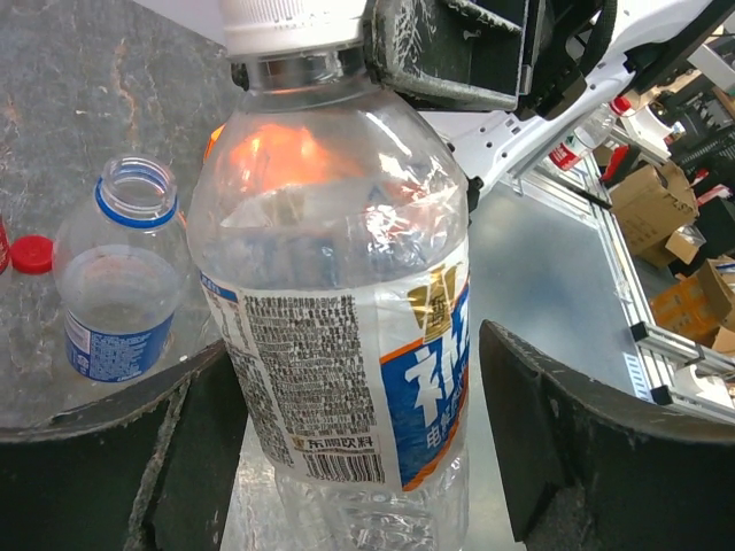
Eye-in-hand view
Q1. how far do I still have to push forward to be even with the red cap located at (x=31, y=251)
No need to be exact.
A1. ~6 in

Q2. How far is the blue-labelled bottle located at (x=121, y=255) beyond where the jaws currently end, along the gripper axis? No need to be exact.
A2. ~2 in

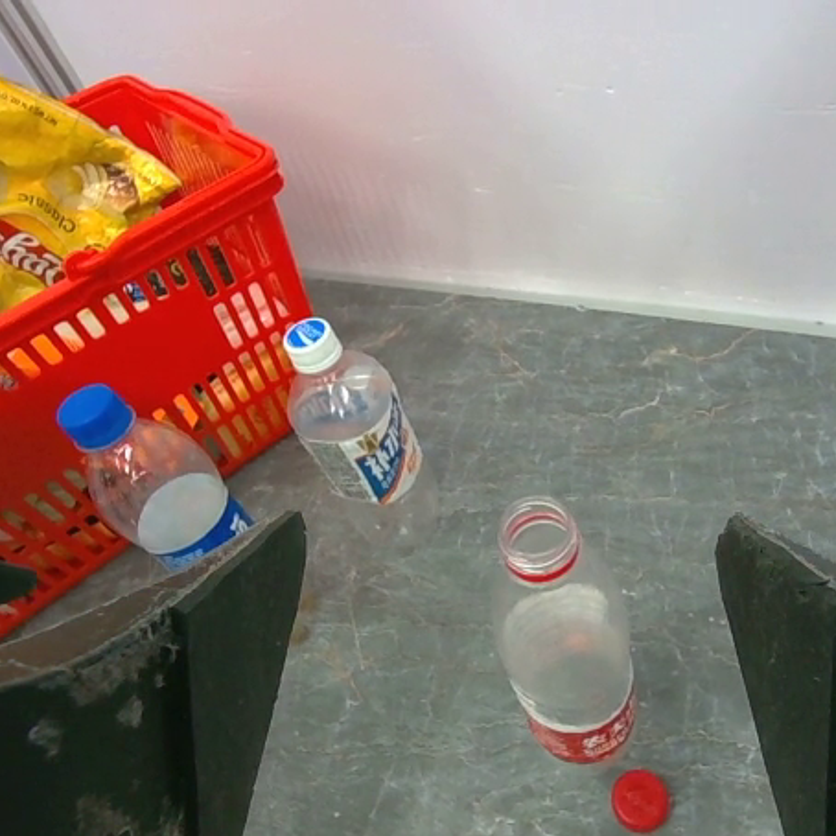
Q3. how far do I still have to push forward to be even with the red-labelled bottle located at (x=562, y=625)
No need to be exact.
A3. ~2 in

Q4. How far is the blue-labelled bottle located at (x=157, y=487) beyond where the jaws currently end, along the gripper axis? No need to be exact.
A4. ~6 in

